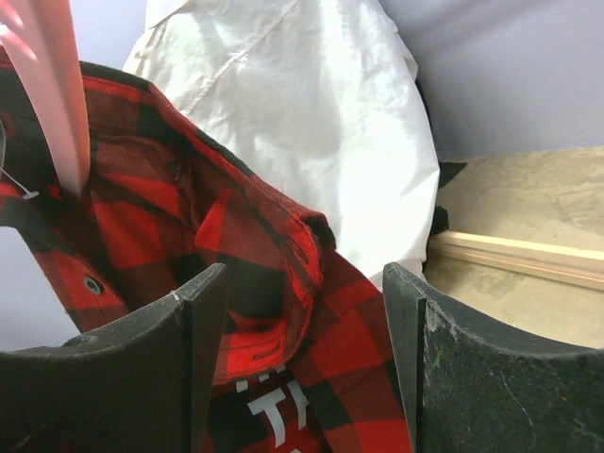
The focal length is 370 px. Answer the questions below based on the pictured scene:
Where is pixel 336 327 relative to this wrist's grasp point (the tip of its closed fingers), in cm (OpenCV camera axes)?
(1.7, 3.7, 5.6)

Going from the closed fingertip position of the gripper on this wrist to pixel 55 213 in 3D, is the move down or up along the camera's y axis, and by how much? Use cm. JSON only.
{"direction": "up", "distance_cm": 2.6}

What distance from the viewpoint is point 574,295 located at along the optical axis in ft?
1.18

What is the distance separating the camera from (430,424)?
0.09 metres

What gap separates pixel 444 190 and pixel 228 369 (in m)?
0.59

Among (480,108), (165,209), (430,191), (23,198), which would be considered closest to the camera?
(23,198)

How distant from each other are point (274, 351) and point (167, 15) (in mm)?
494

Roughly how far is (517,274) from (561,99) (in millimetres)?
286

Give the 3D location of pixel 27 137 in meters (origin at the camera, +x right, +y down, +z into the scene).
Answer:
(-0.149, -0.050, 0.194)

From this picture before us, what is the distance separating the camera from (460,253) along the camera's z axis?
1.598 feet

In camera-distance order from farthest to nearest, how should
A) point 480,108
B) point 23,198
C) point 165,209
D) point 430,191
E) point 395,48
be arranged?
point 480,108 > point 395,48 > point 430,191 > point 165,209 > point 23,198

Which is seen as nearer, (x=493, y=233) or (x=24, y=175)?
(x=24, y=175)

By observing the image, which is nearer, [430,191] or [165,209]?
[165,209]

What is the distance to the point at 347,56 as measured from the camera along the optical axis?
535 millimetres

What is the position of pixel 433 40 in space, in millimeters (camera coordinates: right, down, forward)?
(214, -326, 625)

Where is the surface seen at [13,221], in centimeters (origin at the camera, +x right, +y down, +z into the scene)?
(-15.2, -0.5, 18.9)

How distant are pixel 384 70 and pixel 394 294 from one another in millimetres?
481

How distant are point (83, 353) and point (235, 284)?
15.0 cm

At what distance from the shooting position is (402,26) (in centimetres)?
65.6

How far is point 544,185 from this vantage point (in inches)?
20.56

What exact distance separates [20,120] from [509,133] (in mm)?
670

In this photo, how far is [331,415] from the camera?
0.22 m

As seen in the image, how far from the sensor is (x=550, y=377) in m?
0.05

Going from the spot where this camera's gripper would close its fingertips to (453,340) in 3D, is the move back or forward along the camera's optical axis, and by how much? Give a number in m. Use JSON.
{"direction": "back", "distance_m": 0.071}

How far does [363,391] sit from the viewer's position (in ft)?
0.69

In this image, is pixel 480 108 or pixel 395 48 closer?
pixel 395 48

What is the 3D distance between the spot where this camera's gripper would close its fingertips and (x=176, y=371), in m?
0.07
